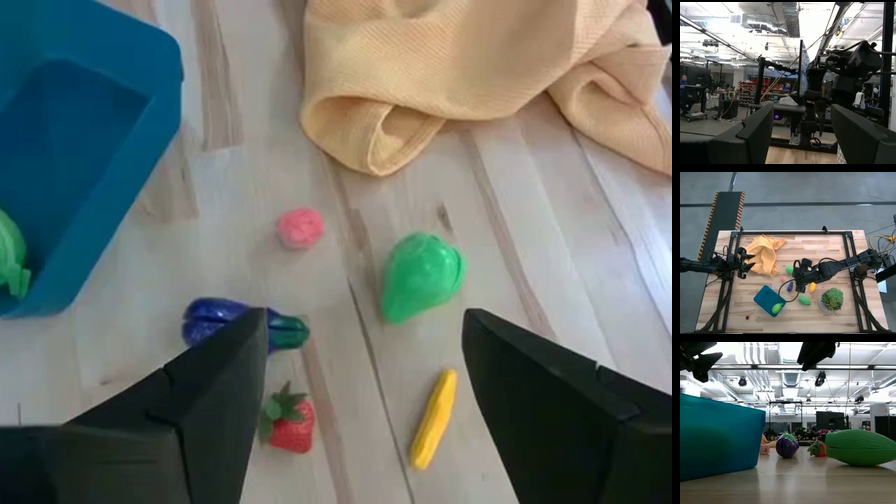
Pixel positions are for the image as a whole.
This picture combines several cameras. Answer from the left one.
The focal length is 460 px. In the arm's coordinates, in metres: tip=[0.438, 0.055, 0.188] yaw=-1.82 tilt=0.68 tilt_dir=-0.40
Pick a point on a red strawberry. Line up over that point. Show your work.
Red strawberry: at (288, 419)
Spot straight below the gripper: (313, 370)
Gap right in the image: about -0.016 m
Gap up in the image: about -0.029 m
Image right, in the arm's axes = (cos(yaw), sin(yaw)) = (cos(-1.82), sin(-1.82)) = (-0.247, -0.969)
Image up, in the arm's axes = (-sin(yaw), cos(yaw)) = (0.969, -0.247)
Move = gap right * image right + gap up * image up = -0.016 * (-0.247, -0.969) + (-0.029) * (0.969, -0.247) = (-0.024, 0.023) m
New position = tip + move = (0.438, 0.055) + (-0.024, 0.023) = (0.414, 0.078) m
Distance to move = sqrt((-0.024)^2 + 0.023^2) = 0.033 m
Lined up before moving (within 0.02 m)? 0.033 >= 0.02, so no
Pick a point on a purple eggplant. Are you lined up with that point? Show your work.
Purple eggplant: at (209, 313)
Spot straight below the gripper: (313, 370)
Gap right in the image: about -0.064 m
Gap up in the image: about 0.028 m
Image right, in the arm's axes = (cos(yaw), sin(yaw)) = (cos(-1.82), sin(-1.82)) = (-0.247, -0.969)
Image up, in the arm's axes = (-sin(yaw), cos(yaw)) = (0.969, -0.247)
Move = gap right * image right + gap up * image up = -0.064 * (-0.247, -0.969) + 0.028 * (0.969, -0.247) = (0.043, 0.055) m
New position = tip + move = (0.438, 0.055) + (0.043, 0.055) = (0.481, 0.110) m
Distance to move = sqrt(0.043^2 + 0.055^2) = 0.070 m
Lined up (within 0.02 m)? 0.070 >= 0.02, so no
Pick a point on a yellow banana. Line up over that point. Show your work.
Yellow banana: at (432, 418)
Spot straight below the gripper: (313, 370)
Gap right in the image: about 0.076 m
Gap up in the image: about -0.029 m
Image right, in the arm's axes = (cos(yaw), sin(yaw)) = (cos(-1.82), sin(-1.82)) = (-0.247, -0.969)
Image up, in the arm's axes = (-sin(yaw), cos(yaw)) = (0.969, -0.247)
Move = gap right * image right + gap up * image up = 0.076 * (-0.247, -0.969) + (-0.029) * (0.969, -0.247) = (-0.047, -0.066) m
New position = tip + move = (0.438, 0.055) + (-0.047, -0.066) = (0.391, -0.011) m
Distance to move = sqrt((-0.047)^2 + (-0.066)^2) = 0.081 m
Lined up before moving (within 0.02 m)? 0.081 >= 0.02, so no
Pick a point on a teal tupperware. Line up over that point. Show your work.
Teal tupperware: at (21, 140)
Spot straight below the gripper: (313, 370)
Gap right in the image: about -0.199 m
Gap up in the image: about 0.143 m
Image right, in the arm's axes = (cos(yaw), sin(yaw)) = (cos(-1.82), sin(-1.82)) = (-0.247, -0.969)
Image up, in the arm's axes = (-sin(yaw), cos(yaw)) = (0.969, -0.247)
Move = gap right * image right + gap up * image up = -0.199 * (-0.247, -0.969) + 0.143 * (0.969, -0.247) = (0.188, 0.158) m
New position = tip + move = (0.438, 0.055) + (0.188, 0.158) = (0.626, 0.213) m
Distance to move = sqrt(0.188^2 + 0.158^2) = 0.246 m
Lined up before moving (within 0.02 m)? 0.246 >= 0.02, so no
